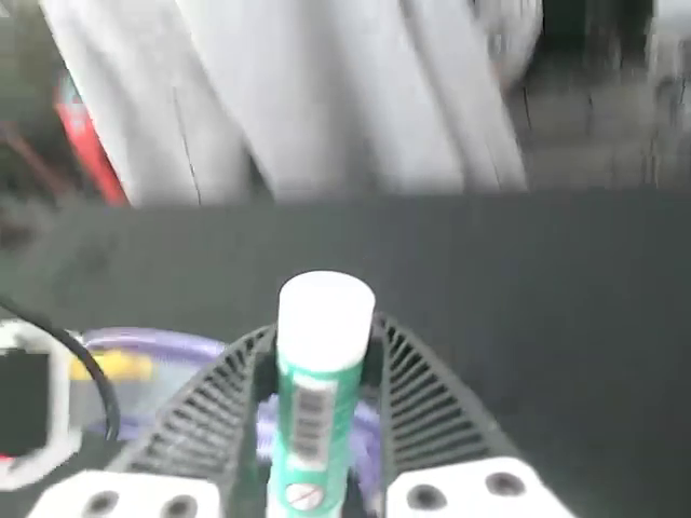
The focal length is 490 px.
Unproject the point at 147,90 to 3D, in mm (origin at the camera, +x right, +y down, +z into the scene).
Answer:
(-236, -199, 604)

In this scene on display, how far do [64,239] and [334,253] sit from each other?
0.343 metres

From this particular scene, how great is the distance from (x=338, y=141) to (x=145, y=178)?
266 millimetres

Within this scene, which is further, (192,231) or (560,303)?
(192,231)

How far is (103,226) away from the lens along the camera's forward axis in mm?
562

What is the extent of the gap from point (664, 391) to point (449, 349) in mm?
132

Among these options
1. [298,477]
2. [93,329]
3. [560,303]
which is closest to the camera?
[298,477]

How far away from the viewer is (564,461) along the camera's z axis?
29.7cm

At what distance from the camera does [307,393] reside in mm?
118

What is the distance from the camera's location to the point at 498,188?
0.419m

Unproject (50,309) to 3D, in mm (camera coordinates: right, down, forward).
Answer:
(-303, 59, 515)

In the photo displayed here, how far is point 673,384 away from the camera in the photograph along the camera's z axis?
0.299 metres

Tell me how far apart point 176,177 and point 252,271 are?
0.279m

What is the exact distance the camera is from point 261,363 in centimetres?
11.6

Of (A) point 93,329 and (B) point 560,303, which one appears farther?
(A) point 93,329

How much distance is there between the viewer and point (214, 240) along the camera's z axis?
1.618 ft

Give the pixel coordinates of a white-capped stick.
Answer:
[325,314]

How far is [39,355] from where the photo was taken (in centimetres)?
20.8
